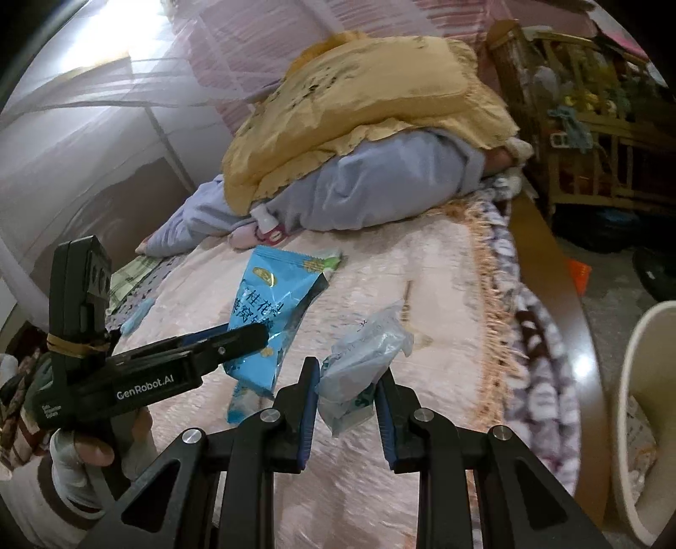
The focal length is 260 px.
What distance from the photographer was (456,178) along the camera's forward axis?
324mm

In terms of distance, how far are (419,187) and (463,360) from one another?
25.0 centimetres

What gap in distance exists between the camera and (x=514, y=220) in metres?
0.31

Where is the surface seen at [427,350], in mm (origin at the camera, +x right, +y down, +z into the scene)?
(80, 47, 228)

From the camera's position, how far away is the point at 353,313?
321mm

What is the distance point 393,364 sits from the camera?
23.3 cm

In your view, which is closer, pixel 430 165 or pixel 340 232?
pixel 430 165

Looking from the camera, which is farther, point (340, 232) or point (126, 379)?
point (340, 232)

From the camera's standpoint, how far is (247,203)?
23.99 inches

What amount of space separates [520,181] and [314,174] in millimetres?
376

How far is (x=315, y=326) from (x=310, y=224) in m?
0.26

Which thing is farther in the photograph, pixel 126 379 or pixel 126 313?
pixel 126 313

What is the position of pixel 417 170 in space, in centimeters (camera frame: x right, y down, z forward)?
(10.8, -18.1, 32.3)

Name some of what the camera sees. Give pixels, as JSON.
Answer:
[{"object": "crumpled clear plastic wrapper", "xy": [363, 359]}, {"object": "cream-coloured bin", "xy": [647, 380]}]

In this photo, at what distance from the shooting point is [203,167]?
176.8 centimetres

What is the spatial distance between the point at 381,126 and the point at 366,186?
0.11 metres

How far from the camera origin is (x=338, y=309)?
13.46 inches

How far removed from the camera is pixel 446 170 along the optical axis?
1.050 ft
